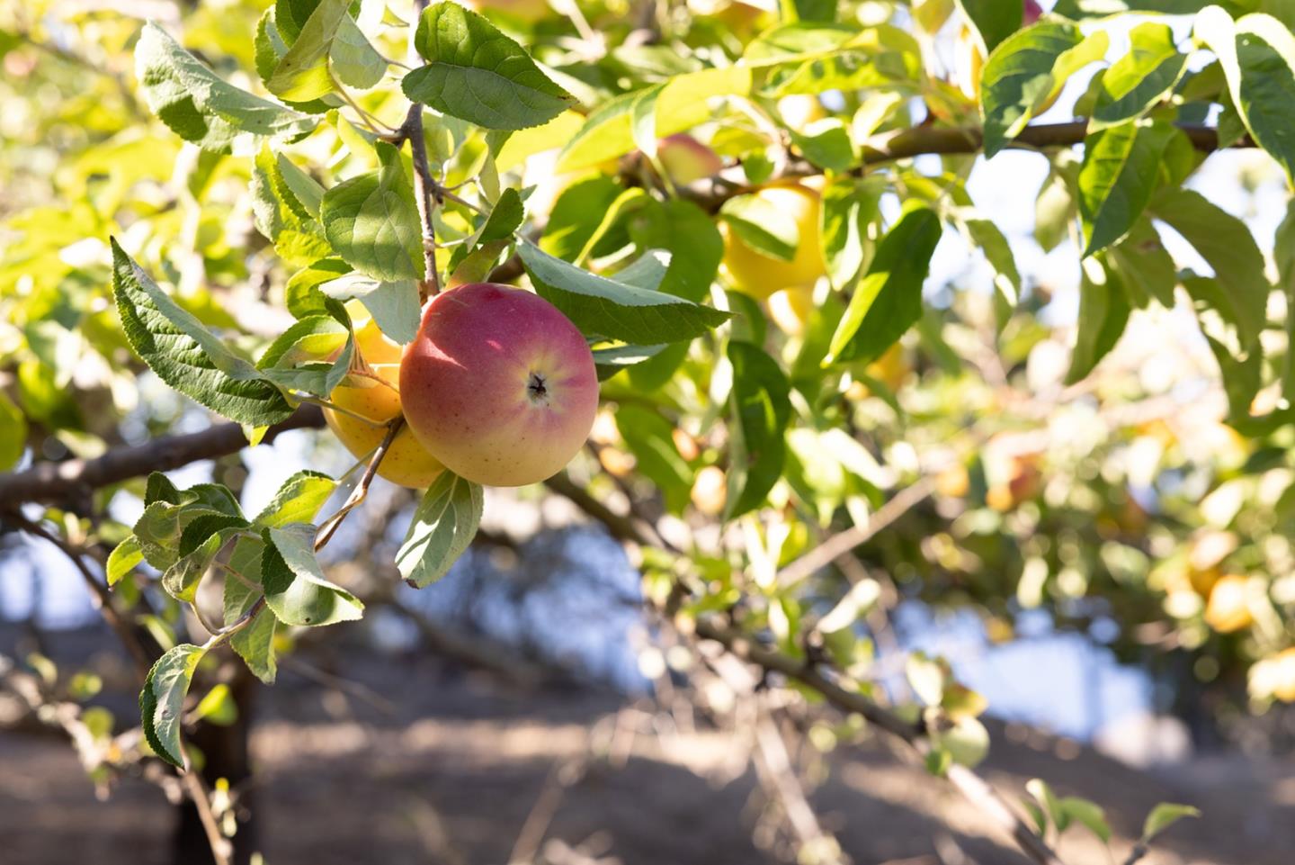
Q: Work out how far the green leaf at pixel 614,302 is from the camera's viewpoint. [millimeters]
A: 584 millimeters
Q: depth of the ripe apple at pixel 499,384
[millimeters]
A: 577 millimeters
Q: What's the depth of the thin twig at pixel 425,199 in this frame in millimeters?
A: 589 millimeters
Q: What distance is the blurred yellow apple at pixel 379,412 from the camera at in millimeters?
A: 612 millimeters
